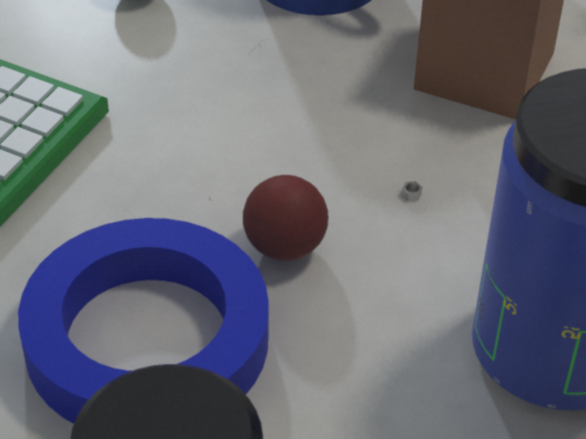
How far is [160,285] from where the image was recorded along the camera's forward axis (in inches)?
26.58

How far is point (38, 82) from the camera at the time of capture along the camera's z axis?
75.7cm

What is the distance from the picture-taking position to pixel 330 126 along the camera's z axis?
2.496 ft

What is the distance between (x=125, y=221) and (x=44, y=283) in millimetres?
54

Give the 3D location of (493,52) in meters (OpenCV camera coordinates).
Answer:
(0.109, -0.091, 0.742)

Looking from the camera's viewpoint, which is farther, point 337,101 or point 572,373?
point 337,101

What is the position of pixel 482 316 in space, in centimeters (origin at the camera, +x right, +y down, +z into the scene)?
(8.6, 4.4, 62.2)

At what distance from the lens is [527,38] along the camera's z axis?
2.383 feet

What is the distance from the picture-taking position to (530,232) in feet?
1.82

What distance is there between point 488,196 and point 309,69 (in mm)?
140

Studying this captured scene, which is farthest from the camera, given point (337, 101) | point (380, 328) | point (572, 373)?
point (337, 101)

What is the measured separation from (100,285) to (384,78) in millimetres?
224

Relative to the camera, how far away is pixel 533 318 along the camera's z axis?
1.917ft

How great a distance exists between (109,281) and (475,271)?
18.2 cm

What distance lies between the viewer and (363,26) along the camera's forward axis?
826 mm

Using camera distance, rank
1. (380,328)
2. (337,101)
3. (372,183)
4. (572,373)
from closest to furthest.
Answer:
(572,373) < (380,328) < (372,183) < (337,101)

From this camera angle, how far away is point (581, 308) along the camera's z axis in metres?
0.57

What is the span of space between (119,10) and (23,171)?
0.534 ft

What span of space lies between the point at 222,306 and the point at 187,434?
0.19 meters

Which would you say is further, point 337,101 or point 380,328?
point 337,101

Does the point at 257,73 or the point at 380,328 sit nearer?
the point at 380,328

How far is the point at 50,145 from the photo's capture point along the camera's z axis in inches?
28.55

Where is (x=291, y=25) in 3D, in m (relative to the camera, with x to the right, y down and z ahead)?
(-0.001, -0.117, 0.825)
